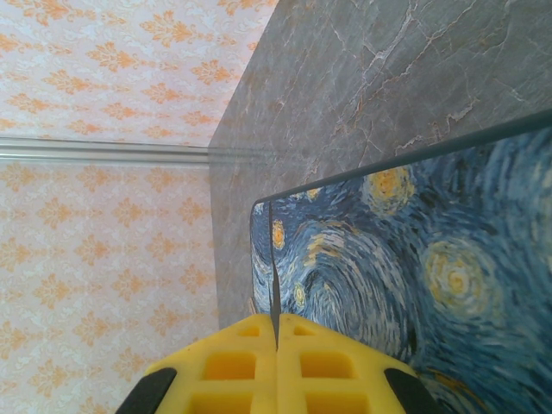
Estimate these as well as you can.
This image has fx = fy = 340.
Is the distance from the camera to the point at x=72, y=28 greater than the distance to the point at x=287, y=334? Yes
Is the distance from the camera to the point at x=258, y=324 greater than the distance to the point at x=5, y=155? No
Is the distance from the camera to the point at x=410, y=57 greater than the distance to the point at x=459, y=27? Yes
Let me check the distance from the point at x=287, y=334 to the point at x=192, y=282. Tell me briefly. approx 25.4 inches
